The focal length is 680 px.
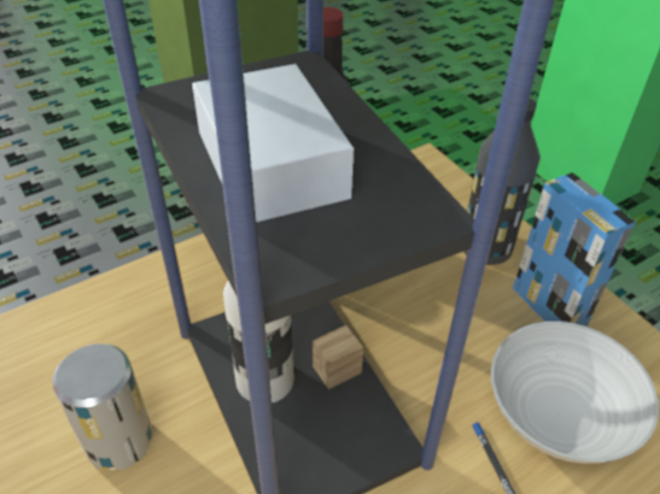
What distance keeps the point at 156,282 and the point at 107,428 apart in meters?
0.26

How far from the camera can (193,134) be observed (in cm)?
50.7

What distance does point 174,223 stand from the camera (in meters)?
2.02

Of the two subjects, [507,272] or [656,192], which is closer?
[507,272]

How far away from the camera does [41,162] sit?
221.5 cm

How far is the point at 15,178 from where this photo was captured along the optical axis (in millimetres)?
2153

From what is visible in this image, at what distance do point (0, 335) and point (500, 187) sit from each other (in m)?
0.61

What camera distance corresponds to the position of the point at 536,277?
2.555 feet

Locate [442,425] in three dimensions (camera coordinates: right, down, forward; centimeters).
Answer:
(10.0, 15.9, 60.2)

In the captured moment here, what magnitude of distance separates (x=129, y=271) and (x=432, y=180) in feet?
1.61

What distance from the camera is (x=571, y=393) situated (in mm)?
720

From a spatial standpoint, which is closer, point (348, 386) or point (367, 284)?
point (367, 284)

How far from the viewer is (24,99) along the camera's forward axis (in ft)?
8.10

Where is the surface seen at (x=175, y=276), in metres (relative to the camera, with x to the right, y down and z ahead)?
(-0.157, 0.030, 0.696)

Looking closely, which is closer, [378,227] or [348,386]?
[378,227]

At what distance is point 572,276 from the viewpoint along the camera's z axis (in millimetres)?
722

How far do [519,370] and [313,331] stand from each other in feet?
0.75
